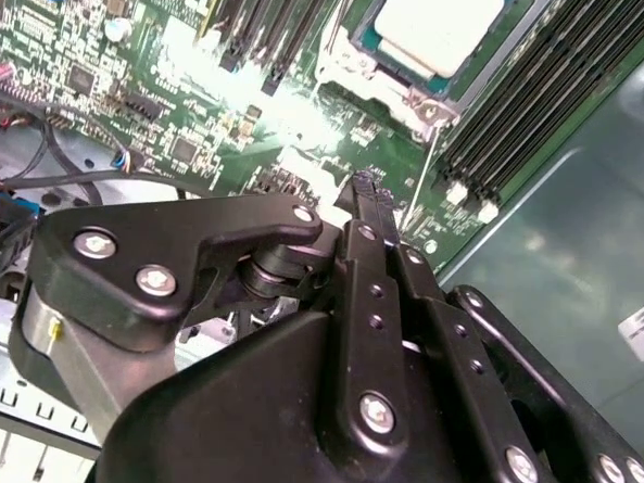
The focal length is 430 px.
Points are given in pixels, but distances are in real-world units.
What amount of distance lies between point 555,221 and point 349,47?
0.12 meters

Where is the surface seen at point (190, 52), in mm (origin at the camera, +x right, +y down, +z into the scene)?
(-62, -89, 203)

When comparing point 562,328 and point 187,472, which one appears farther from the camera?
point 562,328

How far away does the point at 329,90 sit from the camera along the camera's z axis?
0.682 feet

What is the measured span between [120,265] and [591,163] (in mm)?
201

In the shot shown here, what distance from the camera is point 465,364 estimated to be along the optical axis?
8.3cm

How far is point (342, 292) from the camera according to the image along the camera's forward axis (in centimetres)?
9.0

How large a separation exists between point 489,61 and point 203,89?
0.446 feet

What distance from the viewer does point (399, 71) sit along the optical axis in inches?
7.67

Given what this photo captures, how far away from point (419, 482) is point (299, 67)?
18.4 cm

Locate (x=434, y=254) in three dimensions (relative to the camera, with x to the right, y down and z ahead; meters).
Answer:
(0.067, 0.008, 0.255)

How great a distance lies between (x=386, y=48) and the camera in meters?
0.19

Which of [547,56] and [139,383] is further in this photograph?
[547,56]

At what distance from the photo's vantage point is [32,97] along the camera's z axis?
0.725 feet

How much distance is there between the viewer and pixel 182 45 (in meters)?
0.20

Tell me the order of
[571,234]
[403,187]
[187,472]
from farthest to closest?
[403,187], [571,234], [187,472]

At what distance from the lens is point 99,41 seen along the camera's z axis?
0.667ft

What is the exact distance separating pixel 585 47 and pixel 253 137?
0.16 meters

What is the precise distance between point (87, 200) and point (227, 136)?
112 mm

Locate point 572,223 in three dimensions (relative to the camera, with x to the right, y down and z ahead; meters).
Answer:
(0.110, -0.008, 0.186)

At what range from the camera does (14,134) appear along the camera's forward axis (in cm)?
24.2

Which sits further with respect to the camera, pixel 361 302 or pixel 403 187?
pixel 403 187

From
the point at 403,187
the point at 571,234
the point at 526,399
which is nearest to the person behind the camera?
the point at 526,399
